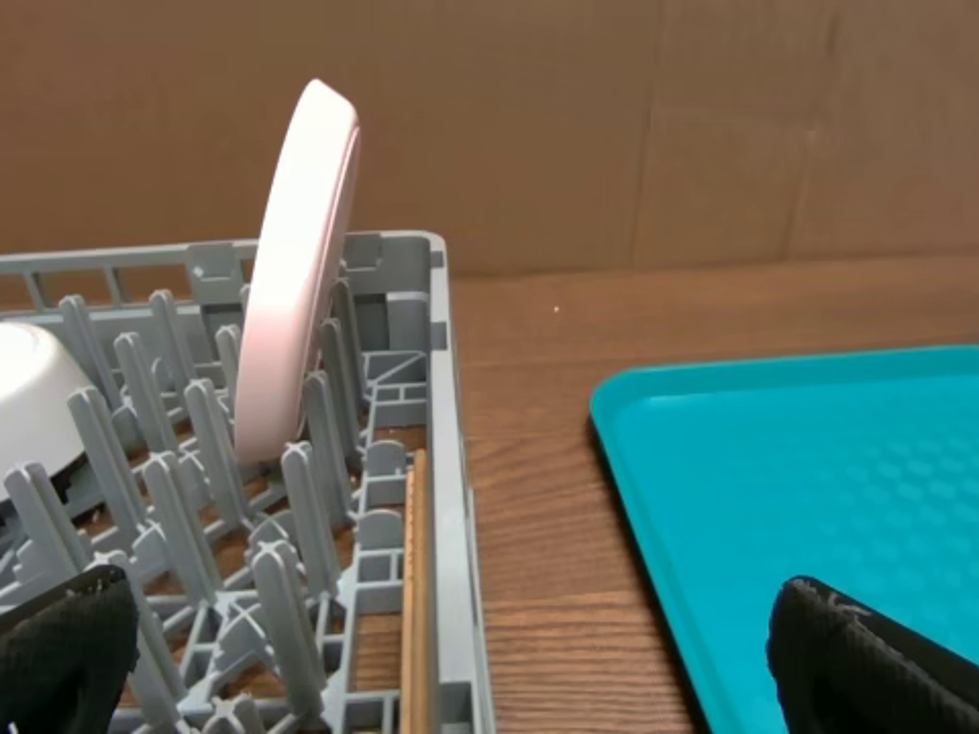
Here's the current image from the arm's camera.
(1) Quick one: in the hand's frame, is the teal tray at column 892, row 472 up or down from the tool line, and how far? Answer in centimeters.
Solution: 13.3 cm down
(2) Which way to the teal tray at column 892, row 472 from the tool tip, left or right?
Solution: right
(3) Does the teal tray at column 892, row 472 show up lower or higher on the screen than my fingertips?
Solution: higher
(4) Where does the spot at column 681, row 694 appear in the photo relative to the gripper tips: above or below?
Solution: below
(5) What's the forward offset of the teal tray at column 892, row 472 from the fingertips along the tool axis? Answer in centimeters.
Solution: ~22.3 cm
